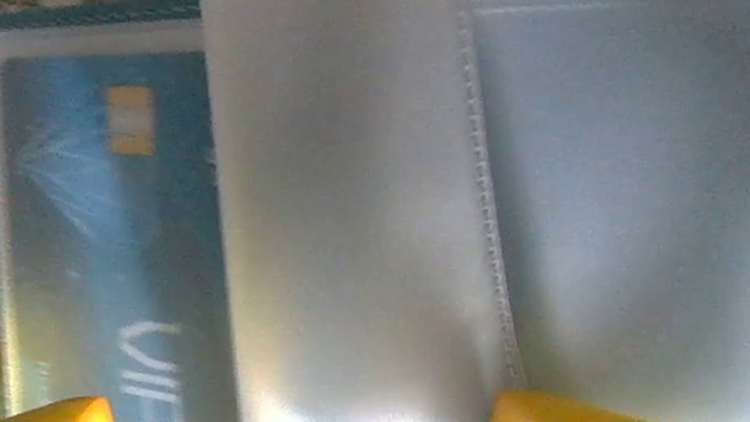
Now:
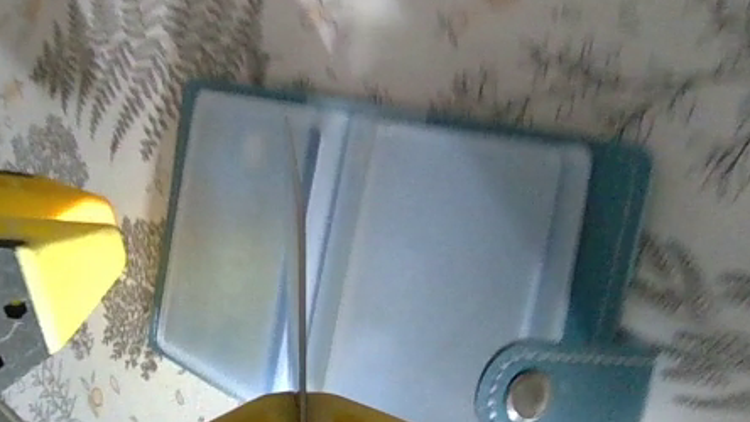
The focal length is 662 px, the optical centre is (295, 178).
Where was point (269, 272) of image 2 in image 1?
[206, 341]
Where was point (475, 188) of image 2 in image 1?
[641, 96]
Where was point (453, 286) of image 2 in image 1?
[623, 300]
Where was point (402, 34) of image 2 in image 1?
out of view
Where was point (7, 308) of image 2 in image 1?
out of view
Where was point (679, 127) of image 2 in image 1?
out of view
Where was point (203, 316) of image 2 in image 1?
out of view
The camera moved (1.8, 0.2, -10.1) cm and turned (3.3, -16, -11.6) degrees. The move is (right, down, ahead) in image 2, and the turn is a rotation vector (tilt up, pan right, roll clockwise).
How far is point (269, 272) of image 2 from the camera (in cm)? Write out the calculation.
Match in image 1: (206, 341)
Lens distortion: small
With the camera's turn undone = (206, 341) rotated by (-3.3, 16, 11.6) degrees = (355, 378)
Parallax in y = 378 − 272 = 106 px
Pixels from centre = 378 − 178 = 200 px
Depth = (focal length × move down − pixels from centre × move ahead) ÷ parallax = (662 × 0.2 − 200 × (-10.1)) ÷ 106 = (132.4 − (-2020)) ÷ 106 = 2152.4 ÷ 106 = 20.3 cm
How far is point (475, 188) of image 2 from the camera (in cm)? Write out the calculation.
Match in image 1: (641, 96)
Lens distortion: small
With the camera's turn undone = (641, 96) rotated by (-3.3, 16, 11.6) degrees = (931, 229)
Parallax in x = 931 − 475 = 456 px
Pixels from centre = 931 − 295 = 636 px
Depth = (focal length × move right − pixels from centre × move ahead) ÷ parallax = (662 × 1.8 − 636 × (-10.1)) ÷ 456 = (1191.6 − (-6423.6)) ÷ 456 = 7615.2 ÷ 456 = 16.7 cm
